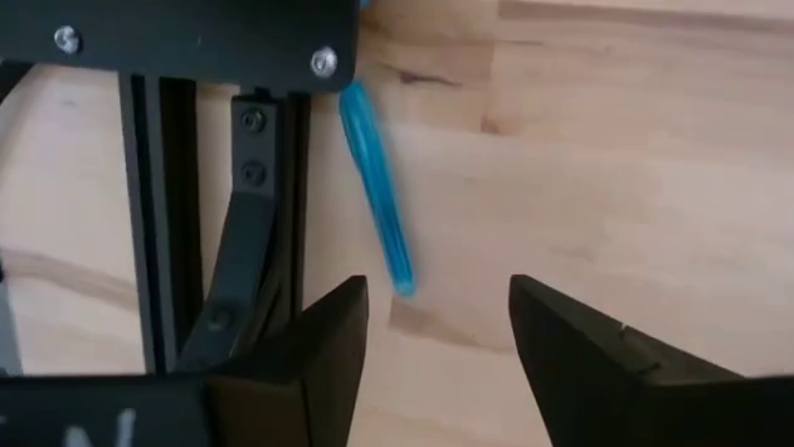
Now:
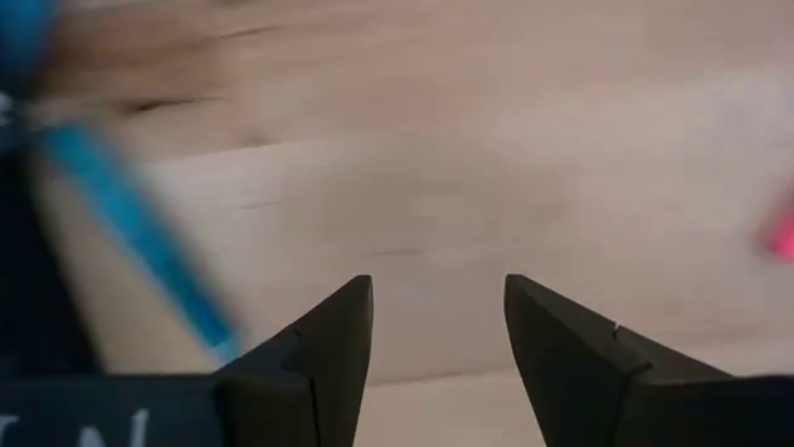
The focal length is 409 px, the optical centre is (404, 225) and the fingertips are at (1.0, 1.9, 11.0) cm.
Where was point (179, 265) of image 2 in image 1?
[392, 208]
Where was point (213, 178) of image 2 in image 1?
[447, 149]
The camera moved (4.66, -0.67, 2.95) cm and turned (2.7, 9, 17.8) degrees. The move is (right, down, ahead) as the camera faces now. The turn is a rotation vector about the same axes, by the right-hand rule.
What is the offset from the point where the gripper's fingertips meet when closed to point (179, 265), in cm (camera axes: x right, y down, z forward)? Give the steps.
Same point in image 1: (392, 208)
Lens distortion: small
Corrected for the turn = (392, 208) rotated by (-2.7, -9, -17.8) degrees = (326, 241)
Disparity in x = 326 - 179 = 147 px
Pixels from centre = 326 - 404 = -78 px
Depth = (focal length * move right - pixels from centre * move ahead) / disparity = (409 * 4.66 - (-78) * 2.95) / 147 = (1905.94 - (-230.1)) / 147 = 2136.04 / 147 = 14.5 cm
Right of the camera = (x - centre x) * depth / focal length = (179 - 404) * 14.5 / 409 = -8.0 cm
Down from the camera = (y - centre y) * depth / focal length = (265 - 225) * 14.5 / 409 = 1.4 cm
From the fingertips = (right, down, depth) - fingertips = (-8.0, 1.4, 14.5) - (1.0, 1.9, 11.0) = (-9.0, -0.5, 3.5) cm
Would closing now pinch that exact spot? no
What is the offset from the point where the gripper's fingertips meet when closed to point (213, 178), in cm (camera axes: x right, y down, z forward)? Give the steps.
Same point in image 1: (447, 149)
Lens distortion: small
Corrected for the turn = (447, 149) rotated by (-2.7, -9, -17.8) degrees = (361, 169)
Disparity in x = 361 - 213 = 148 px
Pixels from centre = 361 - 404 = -43 px
Depth = (focal length * move right - pixels from centre * move ahead) / disparity = (409 * 4.66 - (-43) * 2.95) / 148 = (1905.94 - (-126.85)) / 148 = 2032.79 / 148 = 13.7 cm
Right of the camera = (x - centre x) * depth / focal length = (213 - 404) * 13.7 / 409 = -6.4 cm
Down from the camera = (y - centre y) * depth / focal length = (178 - 225) * 13.7 / 409 = -1.6 cm
From the fingertips = (right, down, depth) - fingertips = (-6.4, -1.6, 13.7) - (1.0, 1.9, 11.0) = (-7.4, -3.5, 2.7) cm
Would closing now pinch that exact spot? no
